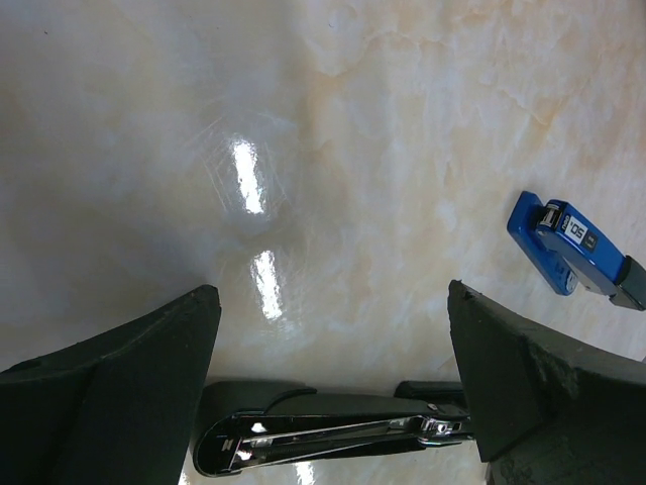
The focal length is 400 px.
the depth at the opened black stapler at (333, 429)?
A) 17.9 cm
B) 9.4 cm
A
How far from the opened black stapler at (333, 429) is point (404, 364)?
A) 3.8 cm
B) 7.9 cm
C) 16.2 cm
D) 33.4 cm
B
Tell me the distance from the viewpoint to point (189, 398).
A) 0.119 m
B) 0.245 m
A
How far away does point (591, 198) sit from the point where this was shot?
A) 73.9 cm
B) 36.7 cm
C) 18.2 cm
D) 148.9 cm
B
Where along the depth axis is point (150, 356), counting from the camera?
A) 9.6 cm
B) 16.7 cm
A
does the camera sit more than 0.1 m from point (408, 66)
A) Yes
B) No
A
